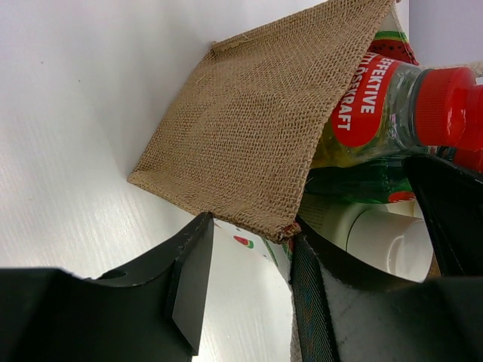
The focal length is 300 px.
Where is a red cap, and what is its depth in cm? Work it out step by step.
Position in the image: (448, 99)
Opposite edges: (449, 69), (449, 145)
Size in the image = 145 - 69 = 76 px
Physical size ≈ 2.8 cm
Distance = focal length × physical size / size in the image = 300 × 2.8 / 76 = 11.1 cm
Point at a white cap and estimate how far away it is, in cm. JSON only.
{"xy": [391, 241], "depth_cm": 16.2}
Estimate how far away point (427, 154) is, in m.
0.134
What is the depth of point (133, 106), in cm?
21.3
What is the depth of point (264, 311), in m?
0.337
